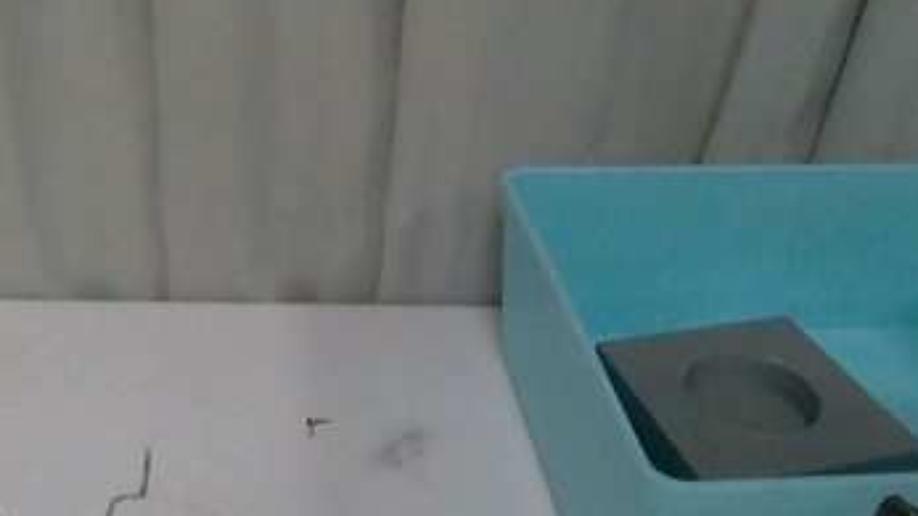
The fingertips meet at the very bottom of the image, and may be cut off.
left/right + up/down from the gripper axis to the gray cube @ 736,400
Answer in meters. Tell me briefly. Move the gripper 0.160 meters right and 0.182 meters down.
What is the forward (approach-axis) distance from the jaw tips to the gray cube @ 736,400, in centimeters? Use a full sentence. The along-axis distance from the fingertips to the gray cube @ 736,400 works out to 26.5 centimeters.
